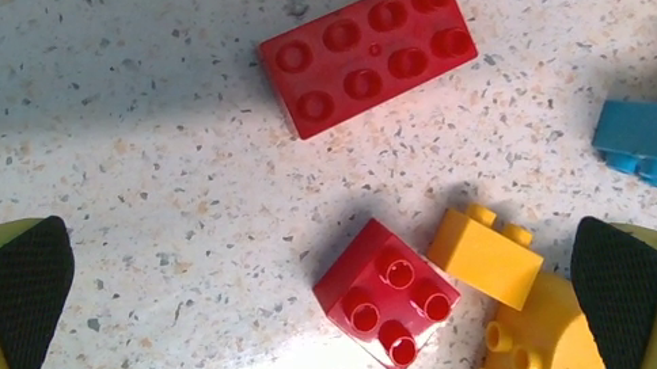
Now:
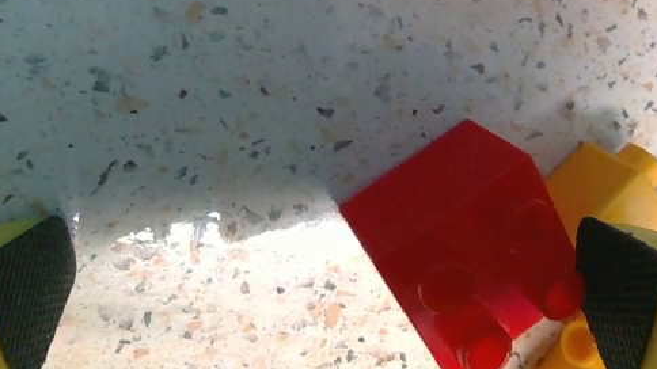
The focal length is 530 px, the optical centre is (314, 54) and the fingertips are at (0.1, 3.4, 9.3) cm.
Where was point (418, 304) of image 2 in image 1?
[354, 329]
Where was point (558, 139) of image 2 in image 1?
[431, 211]
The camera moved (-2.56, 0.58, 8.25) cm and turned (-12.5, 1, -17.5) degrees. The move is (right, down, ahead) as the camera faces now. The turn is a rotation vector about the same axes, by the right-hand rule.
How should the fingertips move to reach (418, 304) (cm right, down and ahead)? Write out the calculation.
Same point in image 1: (354, 329)
Lens distortion: small
Without the rotation = (354, 329) rotated by (12.5, -1, 17.5) degrees = (281, 195)
Parallax in x = 281 − 418 = -137 px
Pixels from centre = 281 − 314 = -33 px
Depth = (focal length × move right − pixels from centre × move ahead) ÷ parallax = (530 × (-2.56) − (-33) × 8.25) ÷ (-137) = (-1356.8 − (-272.25)) ÷ (-137) = -1084.55 ÷ (-137) = 7.9 cm
Right of the camera = (x − centre x) × depth ÷ focal length = (418 − 314) × 7.9 ÷ 530 = 1.6 cm
Down from the camera = (y − centre y) × depth ÷ focal length = (304 − 54) × 7.9 ÷ 530 = 3.7 cm
From the fingertips = (right, down, depth) − fingertips = (1.6, 3.7, 7.9) − (0.1, 3.4, 9.3) = (1.5, 0.3, -1.4) cm
Between the fingers? yes
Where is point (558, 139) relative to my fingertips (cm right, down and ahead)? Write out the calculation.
Same point in image 1: (431, 211)
Lens distortion: small
Without the rotation = (431, 211) rotated by (12.5, -1, 17.5) degrees = (383, 117)
Parallax in x = 383 − 558 = -175 px
Pixels from centre = 383 − 314 = 69 px
Depth = (focal length × move right − pixels from centre × move ahead) ÷ parallax = (530 × (-2.56) − 69 × 8.25) ÷ (-175) = (-1356.8 − 569.25) ÷ (-175) = -1926.05 ÷ (-175) = 11.0 cm
Right of the camera = (x − centre x) × depth ÷ focal length = (558 − 314) × 11.0 ÷ 530 = 5.1 cm
Down from the camera = (y − centre y) × depth ÷ focal length = (139 − 54) × 11.0 ÷ 530 = 1.8 cm
From the fingertips = (right, down, depth) − fingertips = (5.1, 1.8, 11.0) − (0.1, 3.4, 9.3) = (5.0, -1.6, 1.7) cm
Between the fingers? no
